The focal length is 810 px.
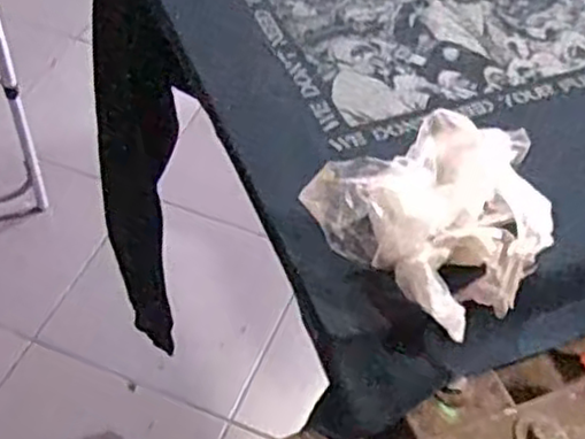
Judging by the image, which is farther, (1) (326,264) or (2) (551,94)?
(2) (551,94)

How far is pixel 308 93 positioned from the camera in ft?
1.815

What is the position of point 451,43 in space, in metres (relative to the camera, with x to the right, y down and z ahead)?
(0.115, -0.128, 0.595)

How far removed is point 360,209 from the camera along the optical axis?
437mm

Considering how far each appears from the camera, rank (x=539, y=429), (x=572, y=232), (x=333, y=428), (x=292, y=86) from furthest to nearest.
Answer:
(x=292, y=86) → (x=572, y=232) → (x=333, y=428) → (x=539, y=429)

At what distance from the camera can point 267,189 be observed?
491 millimetres

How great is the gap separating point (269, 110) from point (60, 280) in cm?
103.3

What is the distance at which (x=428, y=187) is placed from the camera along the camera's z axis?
17.43 inches

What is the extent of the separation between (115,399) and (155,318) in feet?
0.956

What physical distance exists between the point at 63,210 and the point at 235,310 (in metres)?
0.396

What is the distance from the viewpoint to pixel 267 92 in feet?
1.801

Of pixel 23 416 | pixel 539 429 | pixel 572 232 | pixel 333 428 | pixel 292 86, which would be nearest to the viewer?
pixel 539 429

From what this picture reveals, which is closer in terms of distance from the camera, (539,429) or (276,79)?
(539,429)

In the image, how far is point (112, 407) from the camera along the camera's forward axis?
1369 mm

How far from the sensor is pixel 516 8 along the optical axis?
0.626 meters

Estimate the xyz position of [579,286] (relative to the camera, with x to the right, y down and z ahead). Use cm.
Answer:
(16.7, 3.9, 47.7)

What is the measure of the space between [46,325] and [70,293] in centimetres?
7.0

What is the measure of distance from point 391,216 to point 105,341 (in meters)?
1.062

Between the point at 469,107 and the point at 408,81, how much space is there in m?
0.046

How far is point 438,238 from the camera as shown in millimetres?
434

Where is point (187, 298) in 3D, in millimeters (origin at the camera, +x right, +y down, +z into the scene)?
(-184, 138, 1420)

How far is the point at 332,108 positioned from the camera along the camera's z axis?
54.6 cm

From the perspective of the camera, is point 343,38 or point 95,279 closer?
point 343,38
